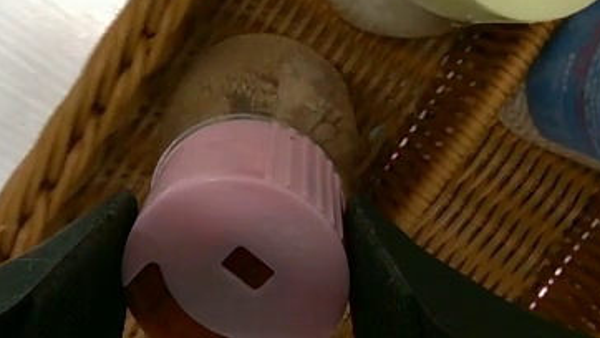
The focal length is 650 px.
jaw tips to the wicker basket at (575, 246) forward along the approach axis = 0.047 m
TCP lateral offset to the wicker basket at (575, 246) = 0.128 m right
distance from fingertips to the pink cap at (241, 217) = 0.024 m
